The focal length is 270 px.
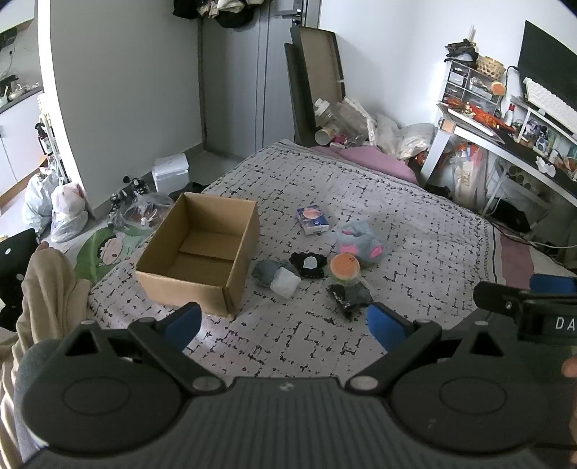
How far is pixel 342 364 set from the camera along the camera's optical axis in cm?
35.2

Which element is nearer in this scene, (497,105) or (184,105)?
(497,105)

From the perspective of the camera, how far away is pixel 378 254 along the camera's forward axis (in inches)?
17.89

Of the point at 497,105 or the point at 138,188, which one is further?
the point at 138,188

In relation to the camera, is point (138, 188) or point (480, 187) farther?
point (138, 188)

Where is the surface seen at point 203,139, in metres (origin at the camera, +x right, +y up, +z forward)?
(-0.567, 0.697, 1.699)

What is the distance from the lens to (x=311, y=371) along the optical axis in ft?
1.142

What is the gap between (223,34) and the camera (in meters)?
1.146

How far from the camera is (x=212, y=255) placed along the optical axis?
0.489 m

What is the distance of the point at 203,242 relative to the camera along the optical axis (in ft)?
1.673

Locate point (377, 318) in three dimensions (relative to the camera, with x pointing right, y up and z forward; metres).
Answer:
(0.045, -0.039, 0.124)

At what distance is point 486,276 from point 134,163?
161.7 cm

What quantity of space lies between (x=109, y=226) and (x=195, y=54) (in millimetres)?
1111

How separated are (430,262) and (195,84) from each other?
161.1cm

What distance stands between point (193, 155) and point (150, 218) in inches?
28.21

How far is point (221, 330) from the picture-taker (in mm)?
395

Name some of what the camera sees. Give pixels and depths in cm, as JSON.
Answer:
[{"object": "open brown cardboard box", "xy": [202, 253], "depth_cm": 49.1}, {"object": "patterned bedspread", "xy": [361, 188], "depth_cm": 67.3}, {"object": "white wall", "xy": [397, 72], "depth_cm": 89.9}, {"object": "patterned quilt", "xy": [415, 231], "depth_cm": 56.4}]

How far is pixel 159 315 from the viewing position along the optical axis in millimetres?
400
